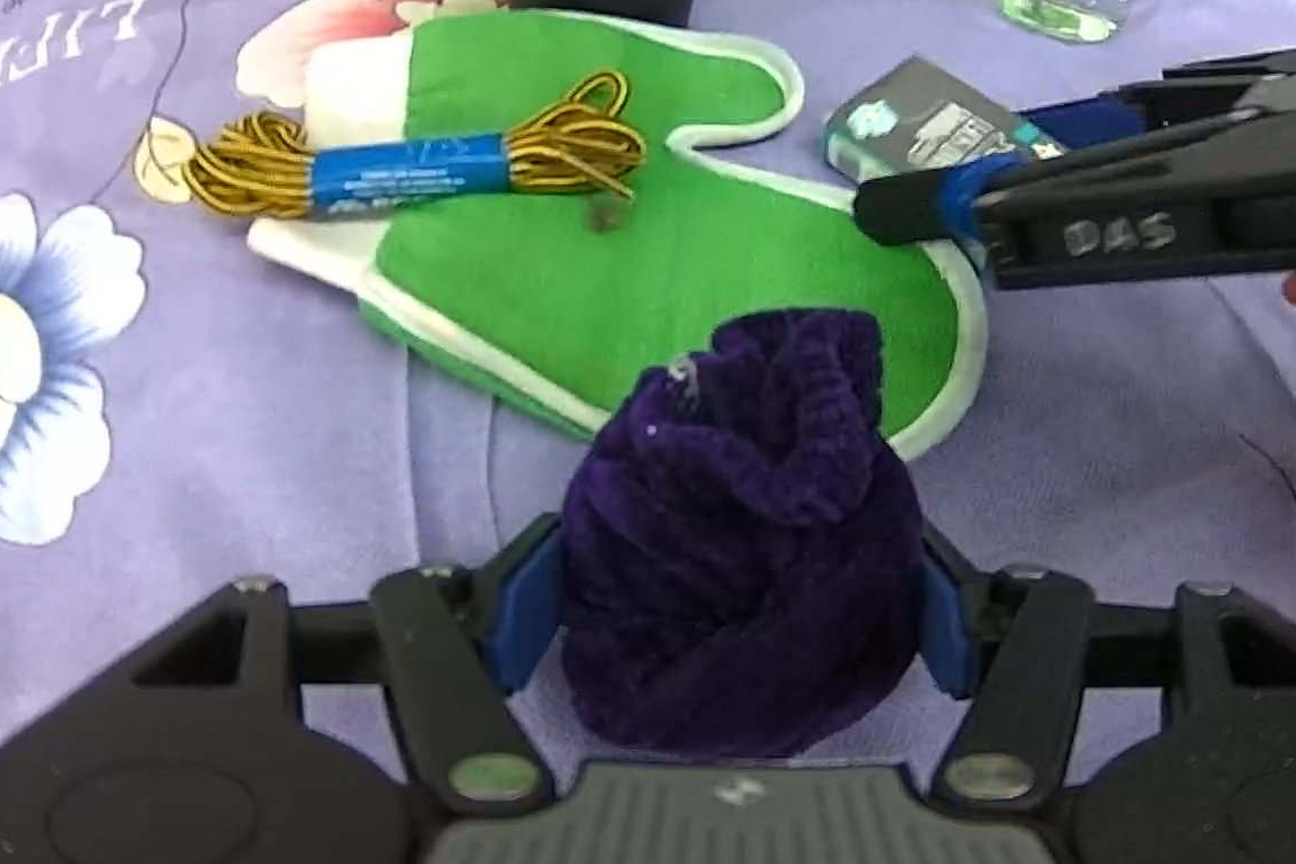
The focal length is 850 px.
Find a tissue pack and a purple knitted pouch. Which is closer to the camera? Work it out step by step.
Tissue pack: pixel (919, 123), depth: about 23.5 cm
Purple knitted pouch: pixel (738, 537), depth: about 12.0 cm
Comparison: 12.0 < 23.5
Answer: purple knitted pouch
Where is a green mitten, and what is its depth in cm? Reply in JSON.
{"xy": [608, 254], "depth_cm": 20.2}
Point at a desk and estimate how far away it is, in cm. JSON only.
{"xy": [42, 571], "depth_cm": 14.4}
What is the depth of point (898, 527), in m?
0.121
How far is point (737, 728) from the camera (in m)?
0.120
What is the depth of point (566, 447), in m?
0.187
